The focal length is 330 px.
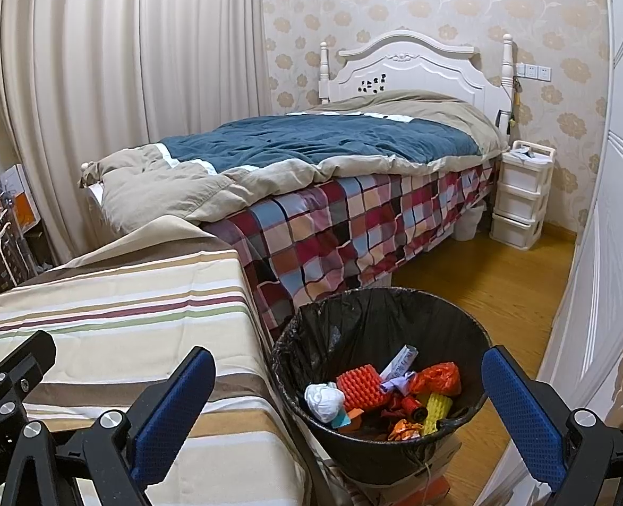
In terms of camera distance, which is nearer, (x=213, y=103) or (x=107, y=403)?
(x=107, y=403)

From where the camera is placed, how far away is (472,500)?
1.874ft

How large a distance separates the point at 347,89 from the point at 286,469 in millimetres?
2657

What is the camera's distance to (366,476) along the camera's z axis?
36.9cm

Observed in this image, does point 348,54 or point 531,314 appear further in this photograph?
point 348,54

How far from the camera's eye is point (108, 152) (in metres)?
1.73

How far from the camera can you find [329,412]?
359mm

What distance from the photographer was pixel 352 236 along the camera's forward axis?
899mm

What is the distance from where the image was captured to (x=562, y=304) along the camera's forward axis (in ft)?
3.20

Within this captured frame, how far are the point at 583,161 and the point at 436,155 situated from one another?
120.4 cm

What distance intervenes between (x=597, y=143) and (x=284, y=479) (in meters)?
2.15

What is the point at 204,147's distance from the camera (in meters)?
1.20

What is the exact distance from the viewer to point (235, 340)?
313mm

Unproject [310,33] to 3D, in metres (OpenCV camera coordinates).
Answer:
(-0.059, -1.885, 2.363)

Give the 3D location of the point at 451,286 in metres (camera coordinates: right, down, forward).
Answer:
(0.630, 0.154, 1.387)

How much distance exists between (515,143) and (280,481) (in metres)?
2.06

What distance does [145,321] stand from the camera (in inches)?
13.68

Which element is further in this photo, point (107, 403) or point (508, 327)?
point (508, 327)

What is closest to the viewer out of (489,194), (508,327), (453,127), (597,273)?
(597,273)

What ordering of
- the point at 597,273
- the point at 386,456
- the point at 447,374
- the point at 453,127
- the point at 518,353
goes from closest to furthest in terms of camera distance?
the point at 386,456
the point at 447,374
the point at 597,273
the point at 518,353
the point at 453,127

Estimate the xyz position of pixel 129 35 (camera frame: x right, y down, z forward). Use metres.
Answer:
(-1.209, -1.366, 1.506)

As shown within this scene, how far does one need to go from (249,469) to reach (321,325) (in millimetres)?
276

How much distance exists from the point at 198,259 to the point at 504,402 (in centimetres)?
44.7
